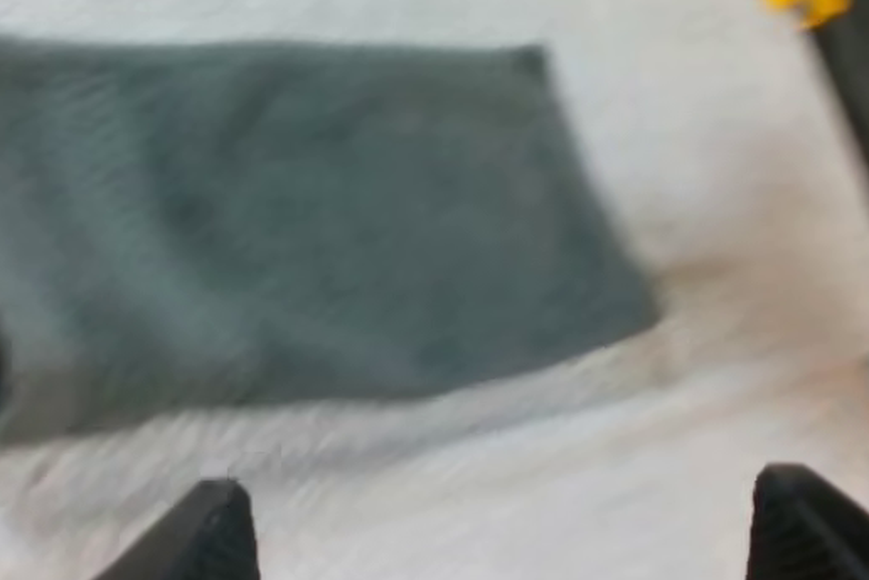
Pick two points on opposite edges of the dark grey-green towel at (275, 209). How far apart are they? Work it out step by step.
Real size ~ 13.5 cm
Edges: (257, 42), (296, 399)
Apparent size = sqrt((296 - 257)**2 + (399 - 42)**2) = 359 px
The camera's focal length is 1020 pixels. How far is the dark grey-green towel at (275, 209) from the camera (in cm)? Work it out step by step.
Distance = focal length * real size / apparent size = 1020 * 13.5 / 359 = 38.4 cm
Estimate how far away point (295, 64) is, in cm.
39.0
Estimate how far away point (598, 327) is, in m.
0.457
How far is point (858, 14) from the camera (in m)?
1.243
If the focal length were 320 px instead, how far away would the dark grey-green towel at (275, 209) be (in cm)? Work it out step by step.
Distance = focal length * real size / apparent size = 320 * 13.5 / 359 = 12.0 cm
